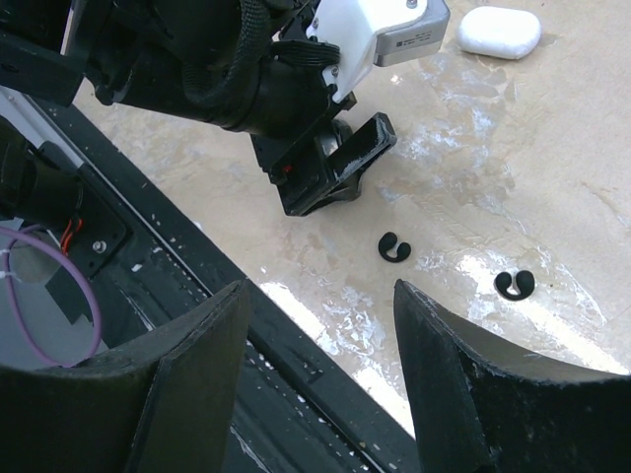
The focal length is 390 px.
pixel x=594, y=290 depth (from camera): 28.0 centimeters.
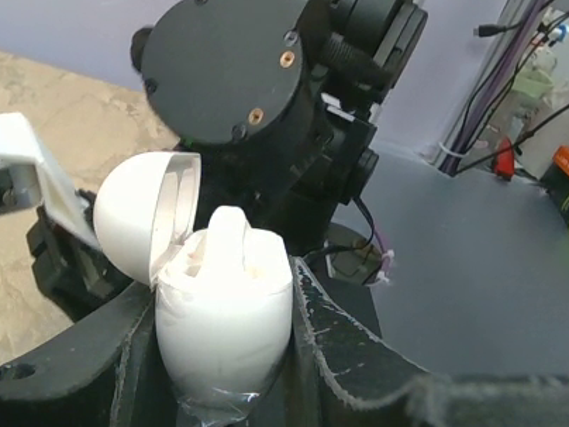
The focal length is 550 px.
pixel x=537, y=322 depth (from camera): 56.5 centimeters.
